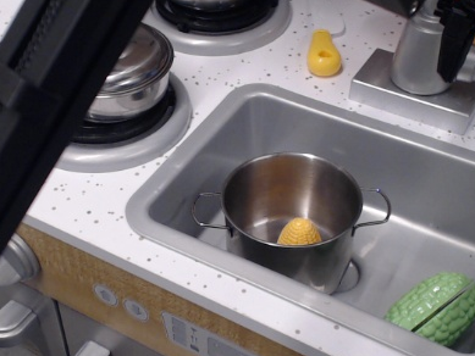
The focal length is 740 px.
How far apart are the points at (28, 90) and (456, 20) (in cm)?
35.2
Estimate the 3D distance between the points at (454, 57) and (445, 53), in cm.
0.7
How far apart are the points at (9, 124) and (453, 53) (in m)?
0.365
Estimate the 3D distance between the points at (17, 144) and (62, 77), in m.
0.020
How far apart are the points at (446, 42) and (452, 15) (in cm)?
1.8
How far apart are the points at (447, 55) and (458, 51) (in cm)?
0.8
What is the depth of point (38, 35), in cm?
18.0
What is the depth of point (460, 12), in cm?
45.4
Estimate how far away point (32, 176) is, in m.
0.190
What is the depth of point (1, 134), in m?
0.179
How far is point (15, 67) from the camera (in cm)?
18.2
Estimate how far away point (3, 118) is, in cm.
18.0
